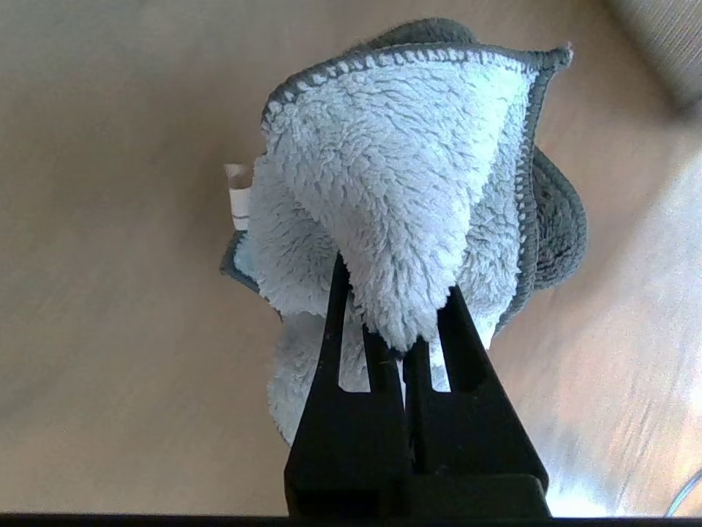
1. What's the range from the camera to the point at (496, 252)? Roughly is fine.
That's 14 centimetres.
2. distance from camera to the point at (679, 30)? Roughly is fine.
Looks like 33 centimetres.
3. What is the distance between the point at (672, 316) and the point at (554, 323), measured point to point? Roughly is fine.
My estimate is 20 centimetres.
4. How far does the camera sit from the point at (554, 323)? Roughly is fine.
The point at (554, 323) sits about 40 centimetres away.
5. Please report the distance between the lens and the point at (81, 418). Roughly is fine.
Depth: 24 centimetres.
